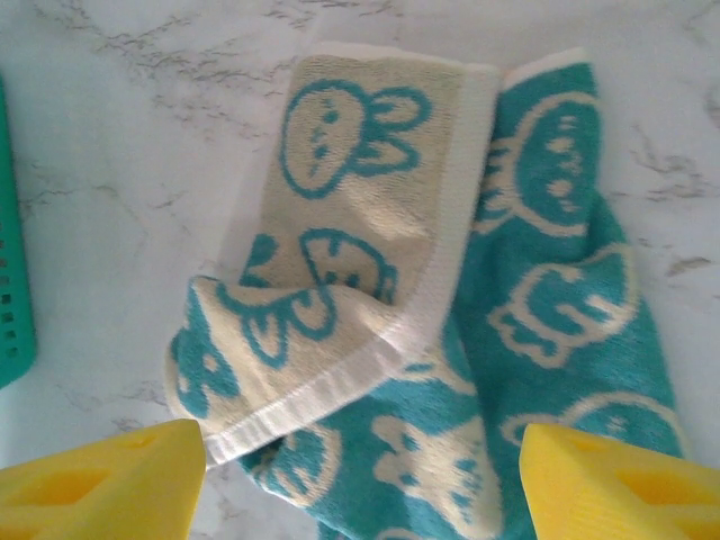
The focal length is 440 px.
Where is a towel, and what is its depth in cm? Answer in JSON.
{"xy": [450, 281], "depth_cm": 14.5}
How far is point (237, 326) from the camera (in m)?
0.17
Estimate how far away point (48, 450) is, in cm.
28.5
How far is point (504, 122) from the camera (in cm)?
16.5
